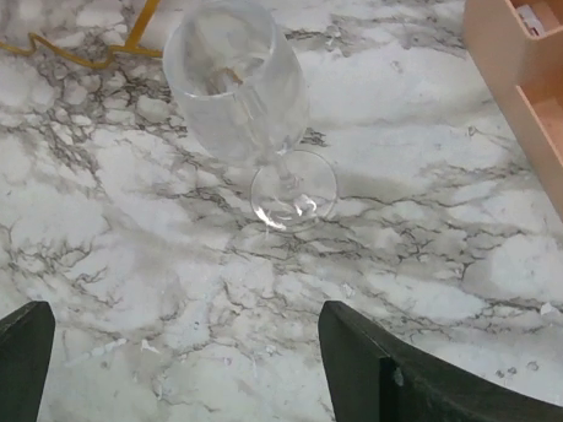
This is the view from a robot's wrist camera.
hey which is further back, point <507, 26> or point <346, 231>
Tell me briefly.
That's point <346, 231>.
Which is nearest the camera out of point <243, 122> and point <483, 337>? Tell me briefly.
Looks like point <243, 122>.
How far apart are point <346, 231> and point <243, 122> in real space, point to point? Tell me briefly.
161 mm
